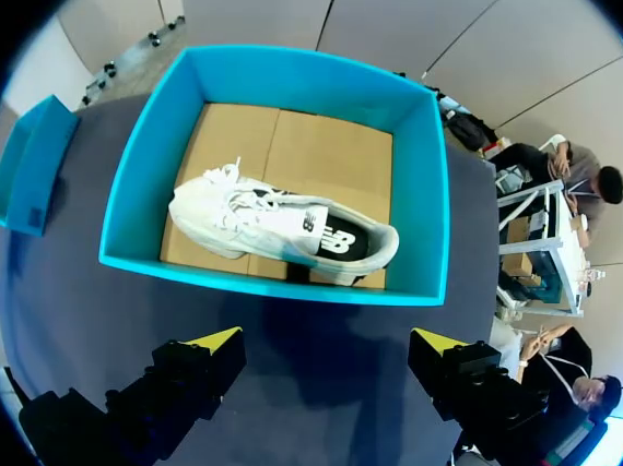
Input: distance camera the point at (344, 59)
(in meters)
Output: 0.244 meters
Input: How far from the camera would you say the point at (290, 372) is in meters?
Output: 0.304 meters
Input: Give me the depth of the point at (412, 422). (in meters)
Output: 0.314 meters
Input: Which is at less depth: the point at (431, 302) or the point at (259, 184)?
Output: The point at (431, 302)
